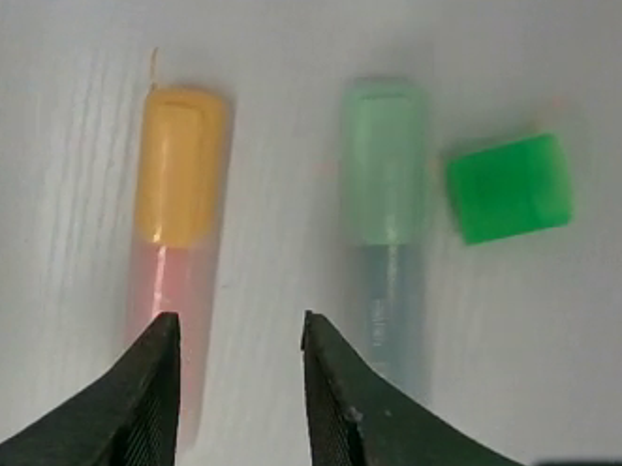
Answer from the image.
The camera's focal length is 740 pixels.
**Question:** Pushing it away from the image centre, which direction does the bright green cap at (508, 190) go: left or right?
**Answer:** right

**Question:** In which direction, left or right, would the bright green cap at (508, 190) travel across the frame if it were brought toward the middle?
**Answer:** left

